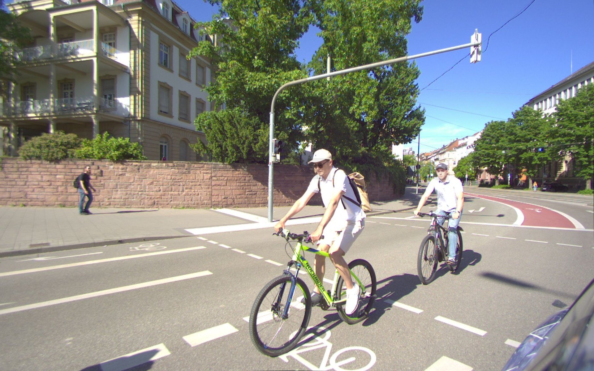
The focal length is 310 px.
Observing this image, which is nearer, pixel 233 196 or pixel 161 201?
pixel 161 201

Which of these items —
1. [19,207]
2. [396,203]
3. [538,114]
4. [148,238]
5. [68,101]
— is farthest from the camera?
[538,114]

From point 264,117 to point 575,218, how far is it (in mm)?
15152

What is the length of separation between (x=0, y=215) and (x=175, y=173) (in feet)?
21.3

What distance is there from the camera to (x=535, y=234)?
9415mm

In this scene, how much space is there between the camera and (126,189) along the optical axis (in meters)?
14.7

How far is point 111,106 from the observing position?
25595 mm

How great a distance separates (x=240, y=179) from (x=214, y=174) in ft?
4.65

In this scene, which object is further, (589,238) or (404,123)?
(404,123)

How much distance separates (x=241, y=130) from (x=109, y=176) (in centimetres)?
669

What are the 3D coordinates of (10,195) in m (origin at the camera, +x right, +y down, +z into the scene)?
(-13.02, 0.62, 14.15)

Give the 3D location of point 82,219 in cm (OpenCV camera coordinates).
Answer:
(-731, 126, 1069)

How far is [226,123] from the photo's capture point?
51.7 ft

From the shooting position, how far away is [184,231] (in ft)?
31.1

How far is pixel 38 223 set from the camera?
973 cm

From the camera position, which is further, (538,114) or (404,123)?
(538,114)

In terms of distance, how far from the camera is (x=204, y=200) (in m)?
15.7

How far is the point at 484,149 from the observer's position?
7055 cm

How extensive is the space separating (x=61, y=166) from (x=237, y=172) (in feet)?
26.4

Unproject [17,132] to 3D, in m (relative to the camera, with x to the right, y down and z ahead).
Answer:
(-23.93, -4.12, 26.72)

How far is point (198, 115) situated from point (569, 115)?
1990 inches

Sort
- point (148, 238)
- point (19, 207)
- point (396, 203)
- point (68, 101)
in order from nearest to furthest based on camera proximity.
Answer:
point (148, 238) → point (19, 207) → point (396, 203) → point (68, 101)

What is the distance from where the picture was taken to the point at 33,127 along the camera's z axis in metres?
29.5
